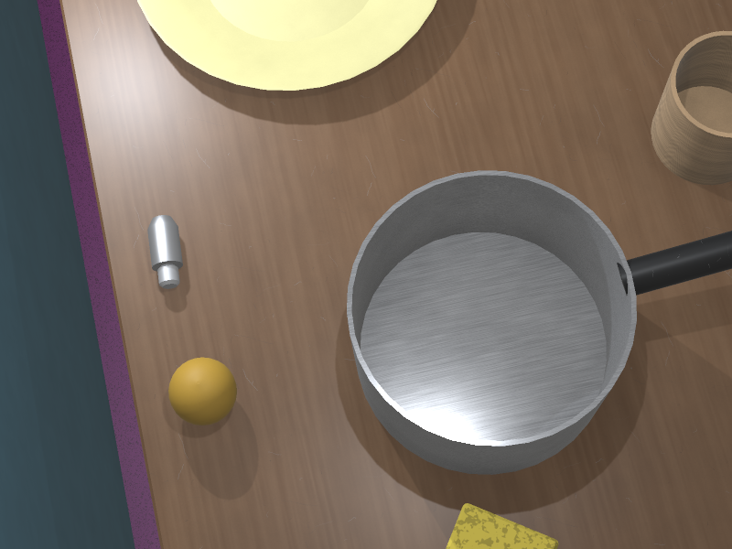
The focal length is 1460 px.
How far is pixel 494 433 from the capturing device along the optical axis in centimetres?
92.1

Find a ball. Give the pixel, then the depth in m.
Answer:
[202,391], 0.895 m

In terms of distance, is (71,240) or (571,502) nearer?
(571,502)

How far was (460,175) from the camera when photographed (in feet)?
2.890

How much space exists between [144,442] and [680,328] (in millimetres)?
353

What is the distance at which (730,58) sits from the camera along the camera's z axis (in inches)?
37.61

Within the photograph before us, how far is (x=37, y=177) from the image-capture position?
168.7cm

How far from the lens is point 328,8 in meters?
1.023

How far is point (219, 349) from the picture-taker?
948 mm

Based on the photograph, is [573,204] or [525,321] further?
[525,321]

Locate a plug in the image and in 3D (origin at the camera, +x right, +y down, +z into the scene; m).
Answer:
(165, 250), at (-0.131, -0.016, 0.949)

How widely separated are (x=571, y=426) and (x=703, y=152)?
21.5 centimetres

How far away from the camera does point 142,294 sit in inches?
37.84

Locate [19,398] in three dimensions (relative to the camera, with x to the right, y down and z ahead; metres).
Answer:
(-0.309, 0.111, 1.301)

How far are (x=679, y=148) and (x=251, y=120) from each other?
11.37 inches

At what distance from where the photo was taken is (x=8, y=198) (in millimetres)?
1473

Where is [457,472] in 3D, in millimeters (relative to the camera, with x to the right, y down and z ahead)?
(57, 125, 918)

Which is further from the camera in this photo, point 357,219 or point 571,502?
point 357,219

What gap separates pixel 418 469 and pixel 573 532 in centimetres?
10.3
